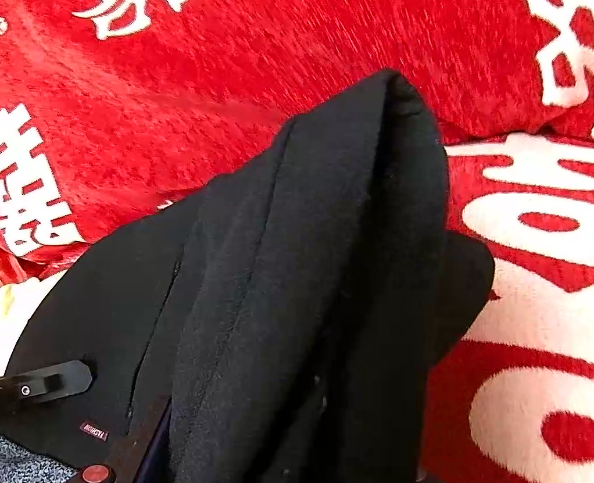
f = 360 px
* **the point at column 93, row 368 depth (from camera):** 6.4 inches
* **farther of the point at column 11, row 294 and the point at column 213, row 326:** The point at column 11, row 294
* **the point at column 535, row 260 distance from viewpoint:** 7.2 inches
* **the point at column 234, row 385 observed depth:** 2.9 inches
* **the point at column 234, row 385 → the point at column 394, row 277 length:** 1.9 inches
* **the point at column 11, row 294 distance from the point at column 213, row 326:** 33.5 inches
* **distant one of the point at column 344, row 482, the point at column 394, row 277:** The point at column 394, row 277
